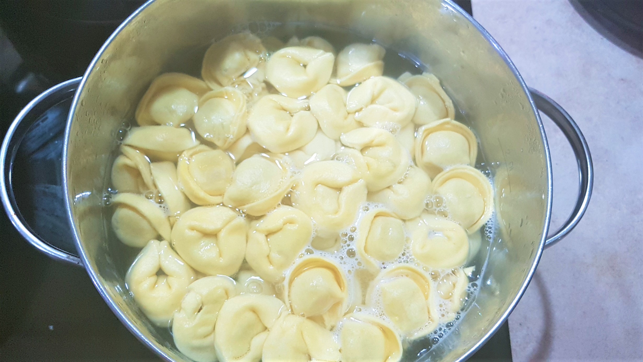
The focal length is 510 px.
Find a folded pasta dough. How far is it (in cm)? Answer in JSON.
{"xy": [159, 281], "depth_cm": 27.1}
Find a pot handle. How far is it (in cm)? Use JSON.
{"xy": [580, 159], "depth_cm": 27.5}
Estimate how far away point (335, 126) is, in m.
0.301
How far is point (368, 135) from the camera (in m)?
0.298
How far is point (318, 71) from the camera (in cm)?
30.9
